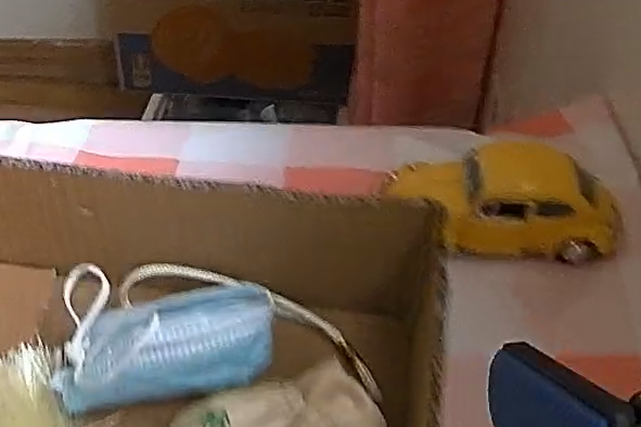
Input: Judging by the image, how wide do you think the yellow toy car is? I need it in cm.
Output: The yellow toy car: about 5.3 centimeters.
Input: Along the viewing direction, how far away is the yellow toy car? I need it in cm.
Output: The depth is 34.3 centimeters.
